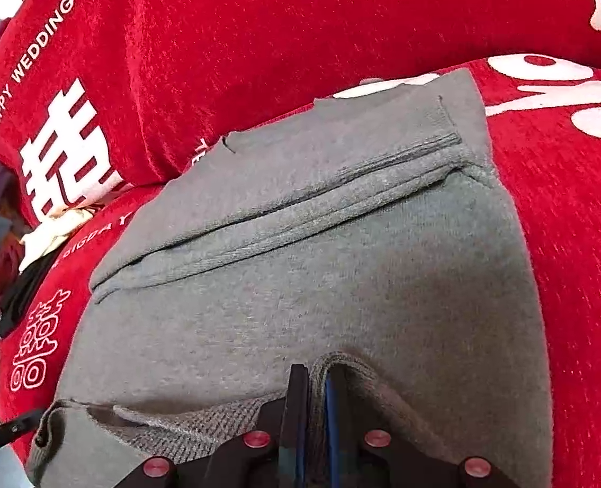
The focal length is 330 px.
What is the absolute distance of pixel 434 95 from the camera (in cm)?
22.3

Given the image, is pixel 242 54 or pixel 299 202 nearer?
pixel 299 202

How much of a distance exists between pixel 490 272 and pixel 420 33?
0.287 m

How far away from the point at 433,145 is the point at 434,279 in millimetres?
84

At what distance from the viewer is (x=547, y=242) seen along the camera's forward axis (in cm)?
12.2

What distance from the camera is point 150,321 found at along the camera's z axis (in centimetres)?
22.2

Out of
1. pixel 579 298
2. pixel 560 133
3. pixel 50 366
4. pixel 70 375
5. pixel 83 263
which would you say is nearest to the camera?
pixel 579 298

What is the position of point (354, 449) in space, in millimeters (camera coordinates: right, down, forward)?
(13, 51, 68)

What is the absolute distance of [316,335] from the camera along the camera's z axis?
0.459ft

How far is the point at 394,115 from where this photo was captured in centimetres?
22.3

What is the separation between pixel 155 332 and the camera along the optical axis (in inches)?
8.22

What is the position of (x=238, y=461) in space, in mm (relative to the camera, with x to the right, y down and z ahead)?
(-16, 51, 64)

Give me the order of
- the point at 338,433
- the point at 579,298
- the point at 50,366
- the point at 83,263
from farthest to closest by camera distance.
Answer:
the point at 83,263 → the point at 50,366 → the point at 579,298 → the point at 338,433

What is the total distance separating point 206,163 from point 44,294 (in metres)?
0.410

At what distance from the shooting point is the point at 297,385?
3.96 inches

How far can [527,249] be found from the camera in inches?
4.59

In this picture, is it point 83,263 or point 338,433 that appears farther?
point 83,263

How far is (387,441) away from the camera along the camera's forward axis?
7.0 centimetres

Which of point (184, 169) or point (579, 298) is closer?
point (579, 298)

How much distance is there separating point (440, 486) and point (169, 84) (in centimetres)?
46.8

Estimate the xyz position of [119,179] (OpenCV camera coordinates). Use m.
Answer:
(-0.318, -0.125, 0.509)

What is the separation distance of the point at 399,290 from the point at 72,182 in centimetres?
65.8

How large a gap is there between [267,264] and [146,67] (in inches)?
14.72
